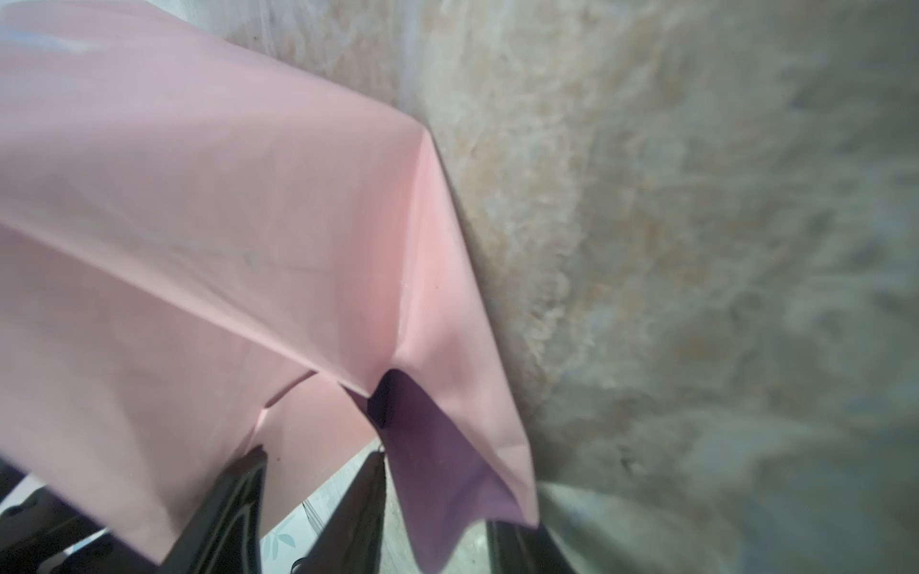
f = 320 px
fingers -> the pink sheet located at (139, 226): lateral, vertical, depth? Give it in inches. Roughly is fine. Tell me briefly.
2 in left, 3 in up and 0 in back, gripper frame.
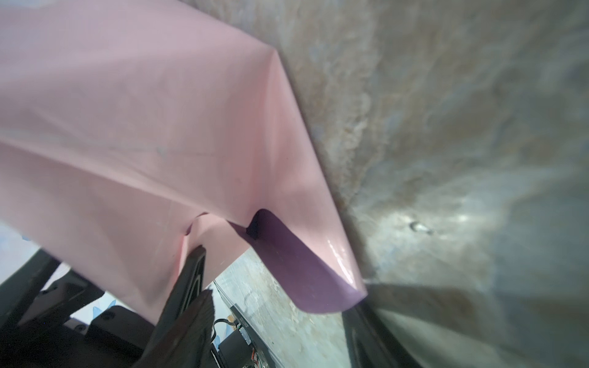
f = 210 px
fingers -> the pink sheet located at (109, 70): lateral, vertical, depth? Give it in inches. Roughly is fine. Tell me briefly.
2 in left, 3 in up and 0 in forward, gripper frame.
